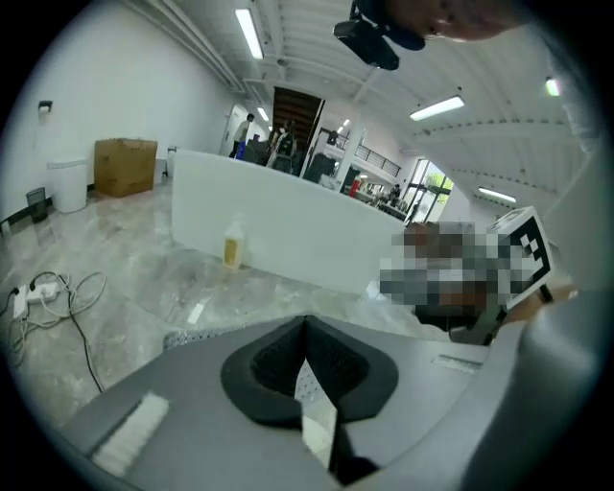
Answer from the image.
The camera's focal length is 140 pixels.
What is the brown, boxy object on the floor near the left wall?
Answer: A cardboard box
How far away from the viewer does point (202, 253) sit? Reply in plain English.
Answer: 799 mm, roughly.
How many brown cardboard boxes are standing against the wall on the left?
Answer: One
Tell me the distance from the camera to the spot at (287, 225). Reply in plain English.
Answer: Approximately 754 mm.
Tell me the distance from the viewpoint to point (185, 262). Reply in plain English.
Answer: Depth: 681 mm.
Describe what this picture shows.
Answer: A fisheye view from a gripper with dark jaws shows a grey surface in front, a low white partition, a marbled floor with cables, and a large white room with people in the background.
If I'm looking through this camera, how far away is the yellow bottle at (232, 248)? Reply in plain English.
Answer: I'd estimate 724 mm.
